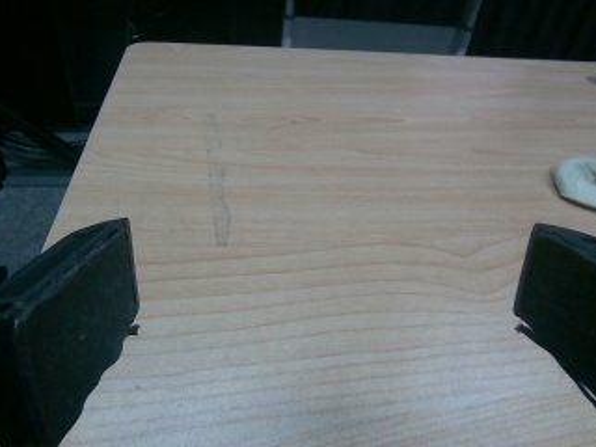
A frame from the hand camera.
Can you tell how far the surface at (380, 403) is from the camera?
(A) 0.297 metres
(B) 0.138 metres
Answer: B
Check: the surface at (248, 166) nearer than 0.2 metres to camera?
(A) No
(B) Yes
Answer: A
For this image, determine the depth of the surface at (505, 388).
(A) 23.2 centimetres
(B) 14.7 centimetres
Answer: B
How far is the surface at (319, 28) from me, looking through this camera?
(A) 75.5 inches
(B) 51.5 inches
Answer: B
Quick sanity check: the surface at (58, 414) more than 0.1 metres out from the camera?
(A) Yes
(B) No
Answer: B
